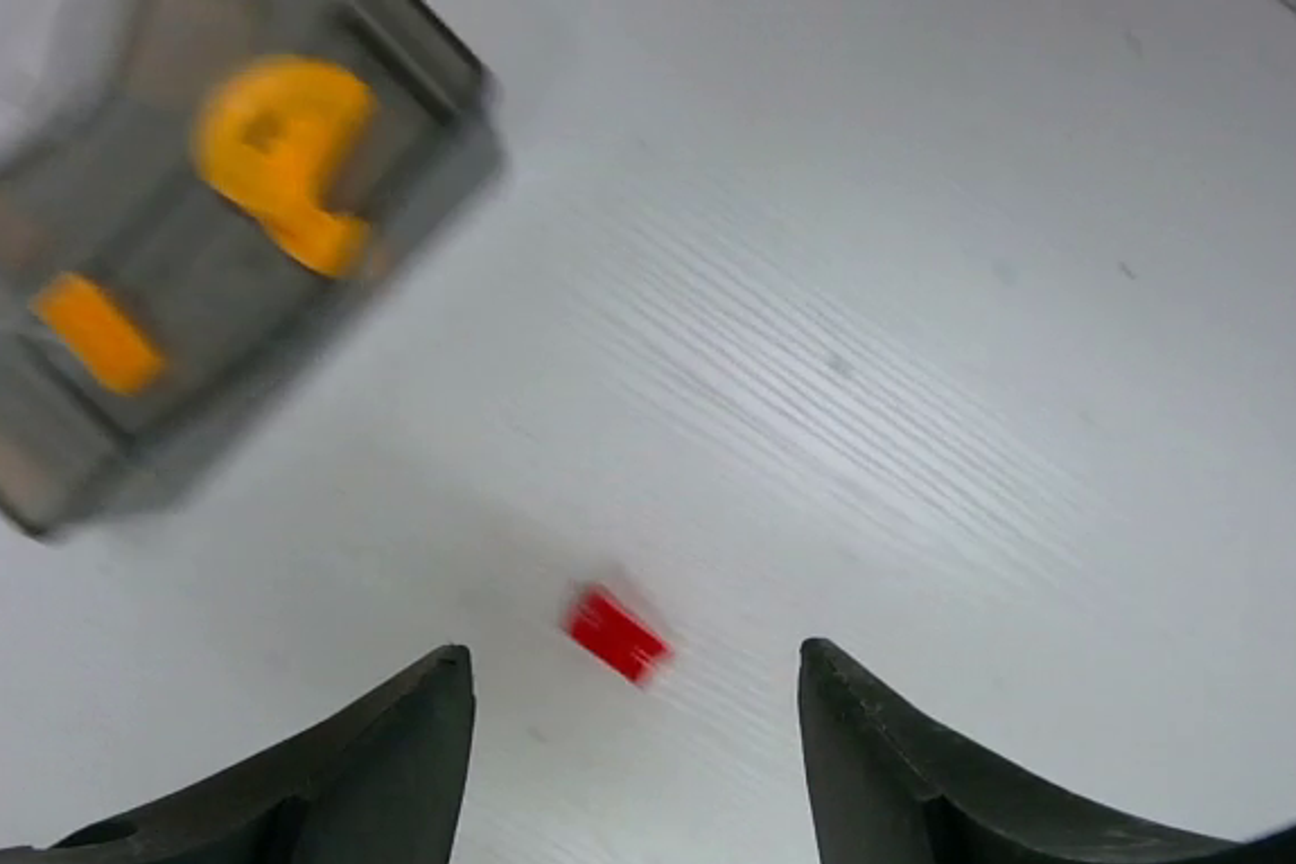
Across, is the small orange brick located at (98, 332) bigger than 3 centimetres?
Nope

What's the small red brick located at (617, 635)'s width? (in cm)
1.8 centimetres

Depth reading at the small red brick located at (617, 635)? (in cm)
28.4 centimetres

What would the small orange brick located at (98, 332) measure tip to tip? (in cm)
4.0 centimetres

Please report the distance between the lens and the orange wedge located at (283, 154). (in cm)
25.1 centimetres

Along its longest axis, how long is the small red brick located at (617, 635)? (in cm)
3.3 centimetres

